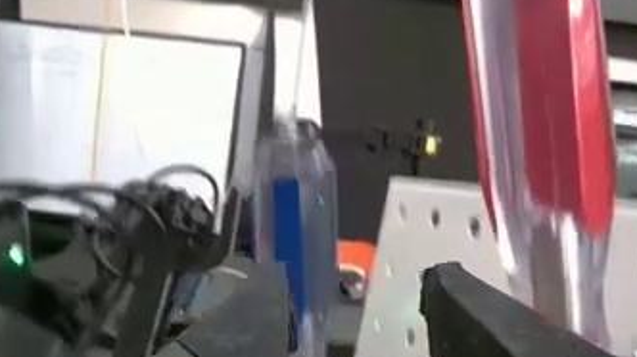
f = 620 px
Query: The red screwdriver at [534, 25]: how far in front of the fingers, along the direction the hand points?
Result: Around 1.4cm.
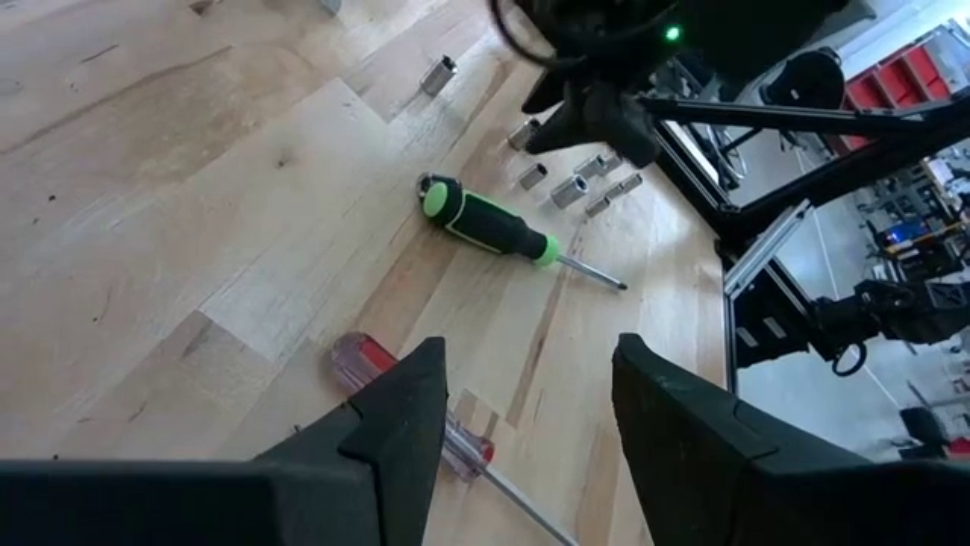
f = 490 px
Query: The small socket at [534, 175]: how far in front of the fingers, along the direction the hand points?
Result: Around 30.9cm.
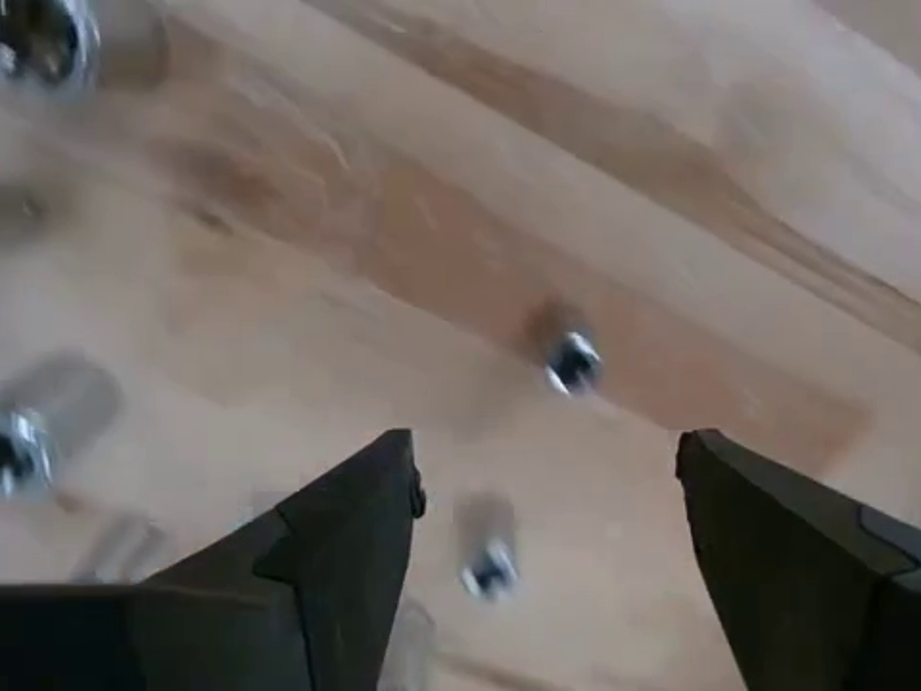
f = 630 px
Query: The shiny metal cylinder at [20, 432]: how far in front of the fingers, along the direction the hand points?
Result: Around 1.0cm.
